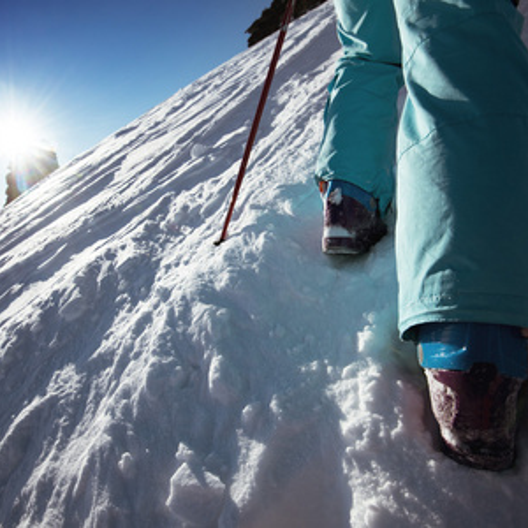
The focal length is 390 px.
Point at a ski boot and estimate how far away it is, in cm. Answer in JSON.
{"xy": [476, 389], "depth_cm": 41.6}
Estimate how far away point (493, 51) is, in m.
0.437
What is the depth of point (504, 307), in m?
0.384
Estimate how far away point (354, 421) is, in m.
0.532
